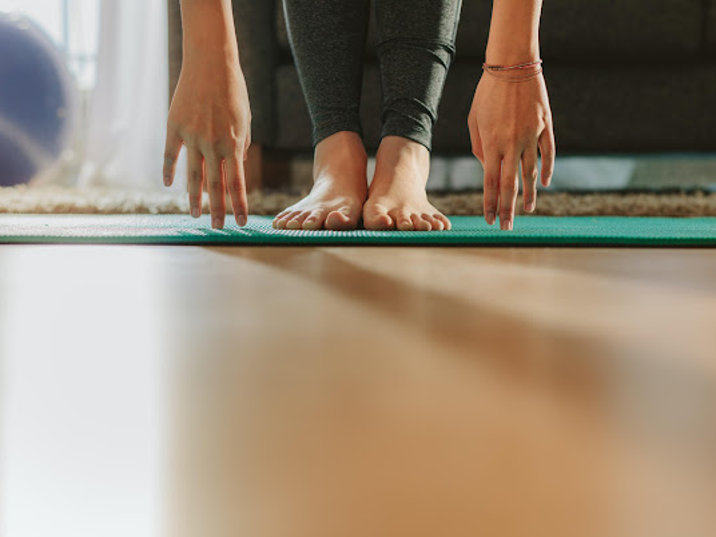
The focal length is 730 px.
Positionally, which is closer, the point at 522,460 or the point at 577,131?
the point at 522,460

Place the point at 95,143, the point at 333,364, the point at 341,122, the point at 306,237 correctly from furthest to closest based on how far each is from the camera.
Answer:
1. the point at 95,143
2. the point at 341,122
3. the point at 306,237
4. the point at 333,364

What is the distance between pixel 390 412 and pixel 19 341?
0.63 feet

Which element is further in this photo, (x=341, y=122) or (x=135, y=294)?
(x=341, y=122)

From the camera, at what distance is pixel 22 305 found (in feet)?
1.37

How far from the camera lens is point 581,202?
4.33ft

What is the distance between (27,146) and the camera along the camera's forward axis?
2.02 metres

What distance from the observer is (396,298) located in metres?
0.45

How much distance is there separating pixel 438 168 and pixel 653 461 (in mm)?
1951

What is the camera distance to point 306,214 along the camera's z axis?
0.88 metres

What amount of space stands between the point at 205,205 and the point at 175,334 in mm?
970

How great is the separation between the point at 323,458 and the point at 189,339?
0.15m

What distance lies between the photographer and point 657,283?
0.51m

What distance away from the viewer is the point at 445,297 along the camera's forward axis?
45 centimetres

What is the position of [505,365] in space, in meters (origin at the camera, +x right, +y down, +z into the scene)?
(0.06, 0.04, 0.29)

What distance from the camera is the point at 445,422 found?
0.75 ft

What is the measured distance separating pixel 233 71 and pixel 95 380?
1.76ft

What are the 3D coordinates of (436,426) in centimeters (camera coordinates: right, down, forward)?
(2, 5, 22)

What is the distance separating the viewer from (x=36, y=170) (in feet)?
6.70

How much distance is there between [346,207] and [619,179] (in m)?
1.46

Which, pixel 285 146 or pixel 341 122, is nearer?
pixel 341 122

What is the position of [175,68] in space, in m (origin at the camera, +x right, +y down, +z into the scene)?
(-0.37, -0.40, 1.48)

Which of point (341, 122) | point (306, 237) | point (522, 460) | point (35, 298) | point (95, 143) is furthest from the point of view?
point (95, 143)
